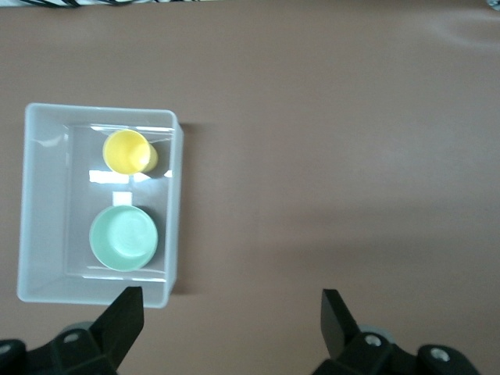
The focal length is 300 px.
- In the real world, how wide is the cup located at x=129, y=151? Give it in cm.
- About 9.1 cm
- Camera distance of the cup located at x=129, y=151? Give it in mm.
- About 561 mm
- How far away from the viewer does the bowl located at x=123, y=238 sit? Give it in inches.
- About 23.1 in
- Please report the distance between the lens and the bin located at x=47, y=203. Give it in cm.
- About 54.2 cm
